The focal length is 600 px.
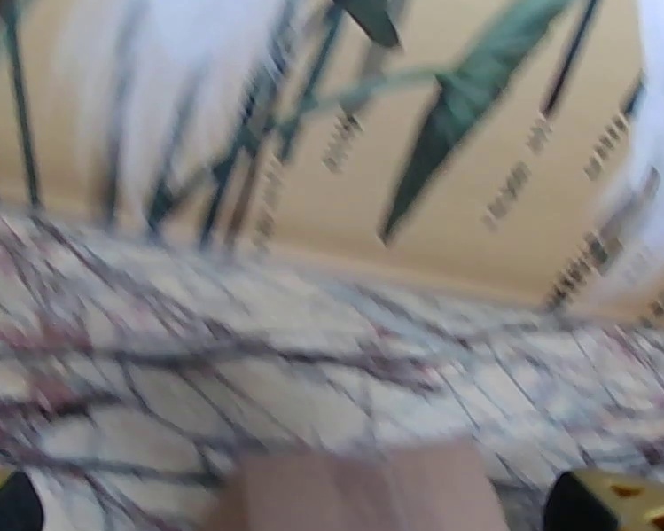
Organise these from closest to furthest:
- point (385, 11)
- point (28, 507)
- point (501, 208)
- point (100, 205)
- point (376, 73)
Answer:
1. point (28, 507)
2. point (385, 11)
3. point (376, 73)
4. point (100, 205)
5. point (501, 208)

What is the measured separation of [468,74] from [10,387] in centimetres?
45.7

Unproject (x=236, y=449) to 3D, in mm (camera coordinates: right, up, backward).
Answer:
(-71, -140, -432)

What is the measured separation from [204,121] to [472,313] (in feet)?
1.159

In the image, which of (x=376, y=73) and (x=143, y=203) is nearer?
(x=376, y=73)

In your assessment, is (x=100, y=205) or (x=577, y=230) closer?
(x=100, y=205)

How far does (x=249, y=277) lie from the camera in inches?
22.21

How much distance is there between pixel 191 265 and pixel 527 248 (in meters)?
0.371

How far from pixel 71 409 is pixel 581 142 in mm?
528

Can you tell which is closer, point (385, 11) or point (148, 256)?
point (385, 11)

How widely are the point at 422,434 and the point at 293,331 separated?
0.149m

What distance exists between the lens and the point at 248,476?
0.242 metres

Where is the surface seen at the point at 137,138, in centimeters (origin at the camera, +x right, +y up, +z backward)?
(-17.4, 11.3, -50.6)

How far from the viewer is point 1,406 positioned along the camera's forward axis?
37.4cm

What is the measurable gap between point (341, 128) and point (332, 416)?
0.250 m

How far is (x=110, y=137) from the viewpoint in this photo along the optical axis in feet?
1.645

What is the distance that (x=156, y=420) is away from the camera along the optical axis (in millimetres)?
422

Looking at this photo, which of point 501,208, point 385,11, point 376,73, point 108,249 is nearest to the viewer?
point 385,11

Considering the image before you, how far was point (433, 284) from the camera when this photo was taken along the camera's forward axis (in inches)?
26.08

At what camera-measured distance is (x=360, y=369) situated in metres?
0.533

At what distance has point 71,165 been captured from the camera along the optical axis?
0.517m

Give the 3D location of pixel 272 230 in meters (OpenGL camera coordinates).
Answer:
(-0.060, 0.036, -0.597)

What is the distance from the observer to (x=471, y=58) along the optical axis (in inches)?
19.02
